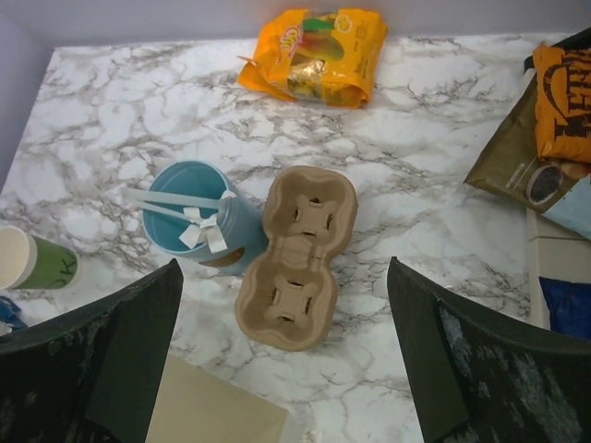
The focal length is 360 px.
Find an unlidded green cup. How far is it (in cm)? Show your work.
Location: (33, 263)
Edges: (38, 238), (38, 288)
Size in the image = 288 - 238 = 50 px
Actual size ≈ 7.3 cm
Distance = focal length × actual size / size in the image = 360 × 7.3 / 50 = 52.6 cm
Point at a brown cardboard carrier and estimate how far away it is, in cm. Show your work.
Location: (288, 294)
Edges: (273, 345), (327, 169)
Size in the image = √((327 - 273)² + (345 - 169)²) = 184 px
Actual size ≈ 21.3 cm
Distance = focal length × actual size / size in the image = 360 × 21.3 / 184 = 41.7 cm
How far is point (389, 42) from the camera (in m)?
0.568
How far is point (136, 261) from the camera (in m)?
0.559
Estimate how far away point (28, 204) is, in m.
0.635
